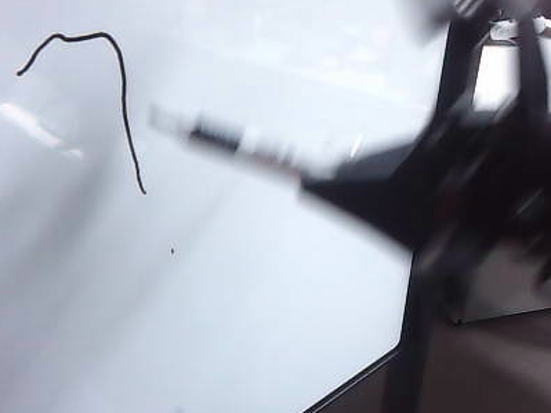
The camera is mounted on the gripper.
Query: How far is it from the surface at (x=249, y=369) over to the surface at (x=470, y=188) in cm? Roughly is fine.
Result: roughly 33 cm
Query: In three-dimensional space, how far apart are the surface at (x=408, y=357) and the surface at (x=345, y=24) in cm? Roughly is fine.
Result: roughly 42 cm
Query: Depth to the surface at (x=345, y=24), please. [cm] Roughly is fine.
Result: roughly 44 cm
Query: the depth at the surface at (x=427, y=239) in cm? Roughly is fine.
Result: roughly 25 cm
